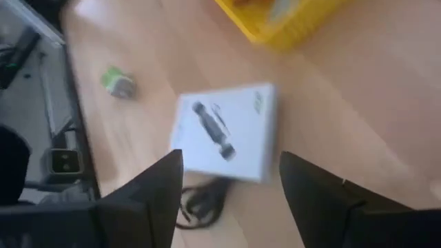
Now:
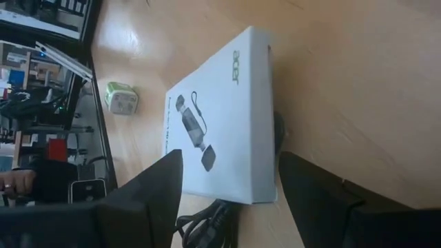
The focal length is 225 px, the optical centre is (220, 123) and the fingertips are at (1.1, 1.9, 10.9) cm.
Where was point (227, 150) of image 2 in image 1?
[246, 150]
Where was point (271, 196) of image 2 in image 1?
[269, 180]
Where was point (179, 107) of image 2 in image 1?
[197, 110]
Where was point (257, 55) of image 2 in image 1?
[273, 101]
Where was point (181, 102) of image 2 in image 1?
[200, 107]
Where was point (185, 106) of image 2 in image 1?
[204, 111]
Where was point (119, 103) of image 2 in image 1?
[120, 89]
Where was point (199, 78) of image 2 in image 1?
[223, 97]
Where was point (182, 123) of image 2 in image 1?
[199, 122]
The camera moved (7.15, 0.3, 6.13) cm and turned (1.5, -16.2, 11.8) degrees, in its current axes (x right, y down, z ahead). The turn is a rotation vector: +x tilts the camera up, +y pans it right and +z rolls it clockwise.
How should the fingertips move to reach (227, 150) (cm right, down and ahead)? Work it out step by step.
Match in image 1: (246, 150)
Lens distortion: small
With the camera's turn undone = (246, 150) rotated by (-1.5, 16.2, -11.8) degrees = (321, 145)
Disparity in x = 321 − 227 = 94 px
Pixels from centre = 321 − 220 = 101 px
Depth = (focal length × move right − pixels from centre × move ahead) ÷ disparity = (225 × 7.15 − 101 × 6.13) ÷ 94 = (1608.75 − 619.13) ÷ 94 = 989.62 ÷ 94 = 10.5 cm
Right of the camera = (x − centre x) × depth ÷ focal length = (227 − 220) × 10.5 ÷ 225 = 0.3 cm
Down from the camera = (y − centre y) × depth ÷ focal length = (150 − 123) × 10.5 ÷ 225 = 1.3 cm
Offset = (right, down, depth) − fingertips = (0.3, 1.3, 10.5) − (1.1, 1.9, 10.9) = (-0.8, -0.6, -0.4) cm
Is that point where the fingertips would close? yes
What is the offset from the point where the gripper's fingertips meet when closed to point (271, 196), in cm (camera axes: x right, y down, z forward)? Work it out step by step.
Match in image 1: (269, 180)
Lens distortion: small
With the camera's turn undone = (269, 180) rotated by (-1.5, 16.2, -11.8) degrees = (356, 174)
Disparity in x = 356 − 271 = 85 px
Pixels from centre = 356 − 220 = 136 px
Depth = (focal length × move right − pixels from centre × move ahead) ÷ disparity = (225 × 7.15 − 136 × 6.13) ÷ 85 = (1608.75 − 833.68) ÷ 85 = 775.07 ÷ 85 = 9.1 cm
Right of the camera = (x − centre x) × depth ÷ focal length = (271 − 220) × 9.1 ÷ 225 = 2.1 cm
Down from the camera = (y − centre y) × depth ÷ focal length = (196 − 123) × 9.1 ÷ 225 = 3.0 cm
Offset = (right, down, depth) − fingertips = (2.1, 3.0, 9.1) − (1.1, 1.9, 10.9) = (1.0, 1.1, -1.8) cm
Is that point where the fingertips would close? yes
